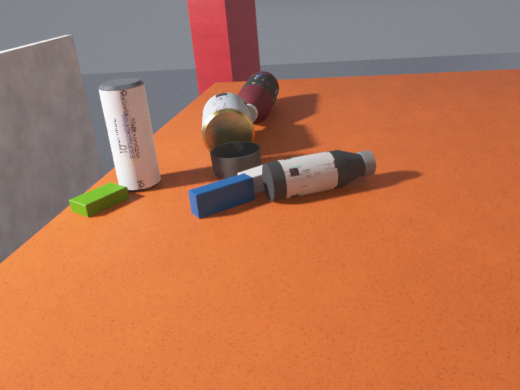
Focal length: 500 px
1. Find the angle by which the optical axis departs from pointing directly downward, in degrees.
66
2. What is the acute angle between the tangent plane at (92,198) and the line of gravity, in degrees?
88
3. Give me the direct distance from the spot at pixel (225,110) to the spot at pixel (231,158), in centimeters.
8.7
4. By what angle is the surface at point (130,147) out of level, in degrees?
90
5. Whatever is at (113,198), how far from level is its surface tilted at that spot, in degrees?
89
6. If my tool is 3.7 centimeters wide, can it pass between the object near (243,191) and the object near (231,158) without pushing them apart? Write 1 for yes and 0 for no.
1
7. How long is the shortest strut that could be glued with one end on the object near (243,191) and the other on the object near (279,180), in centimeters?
1.5
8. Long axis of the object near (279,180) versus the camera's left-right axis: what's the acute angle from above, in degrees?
17
